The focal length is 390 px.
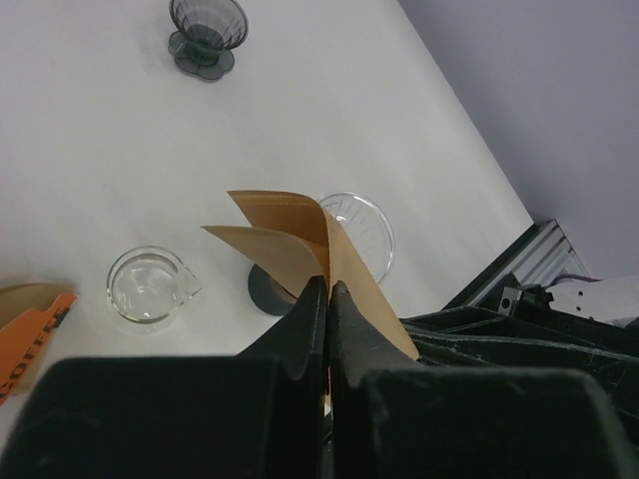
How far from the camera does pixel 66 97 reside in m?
0.51

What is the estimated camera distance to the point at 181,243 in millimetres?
519

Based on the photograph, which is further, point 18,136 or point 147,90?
point 147,90

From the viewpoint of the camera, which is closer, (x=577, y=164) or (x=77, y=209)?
(x=77, y=209)

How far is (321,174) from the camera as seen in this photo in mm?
642

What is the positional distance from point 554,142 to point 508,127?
9.9 cm

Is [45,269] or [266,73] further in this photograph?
[266,73]

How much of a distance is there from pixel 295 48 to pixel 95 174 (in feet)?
1.31

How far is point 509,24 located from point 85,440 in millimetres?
920

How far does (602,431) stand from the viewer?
0.03 meters

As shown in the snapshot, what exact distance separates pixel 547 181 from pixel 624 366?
0.79m

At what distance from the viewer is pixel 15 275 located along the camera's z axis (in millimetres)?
434

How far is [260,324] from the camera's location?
0.54 meters

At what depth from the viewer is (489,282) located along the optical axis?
73.5 centimetres

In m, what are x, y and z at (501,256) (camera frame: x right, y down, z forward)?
(0.354, 0.034, 0.776)

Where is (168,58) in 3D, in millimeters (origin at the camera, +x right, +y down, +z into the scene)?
(-234, -272, 579)

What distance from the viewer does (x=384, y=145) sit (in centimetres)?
71.7

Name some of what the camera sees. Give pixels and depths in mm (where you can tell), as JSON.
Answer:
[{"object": "spout", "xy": [188, 286], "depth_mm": 391}, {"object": "clear ribbed glass cone", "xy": [364, 230]}, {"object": "brown paper coffee filter", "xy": [285, 233], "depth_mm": 173}]
